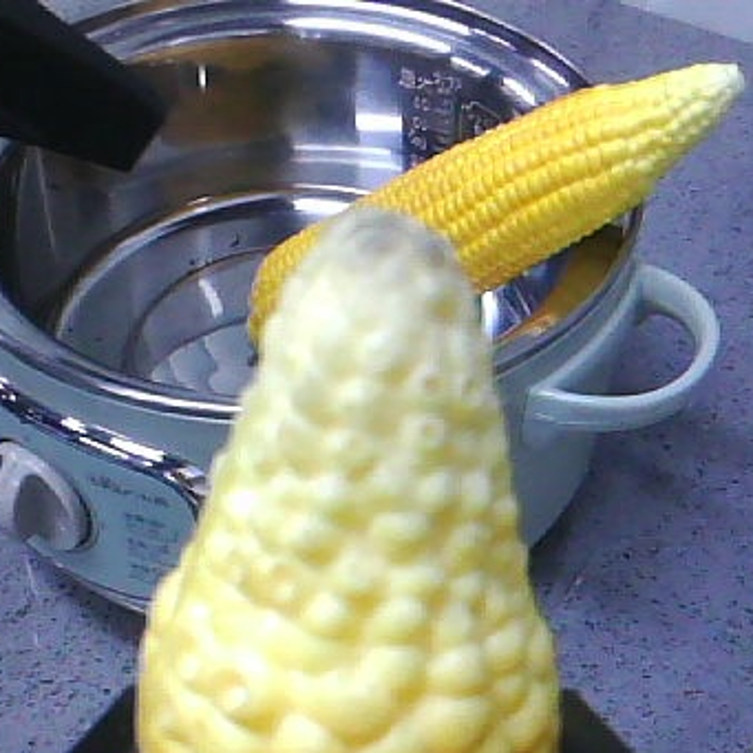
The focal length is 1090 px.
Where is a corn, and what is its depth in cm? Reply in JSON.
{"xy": [347, 661], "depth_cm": 8.7}
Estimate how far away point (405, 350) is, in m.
0.084
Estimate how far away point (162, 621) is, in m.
0.098
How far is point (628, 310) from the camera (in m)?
0.336
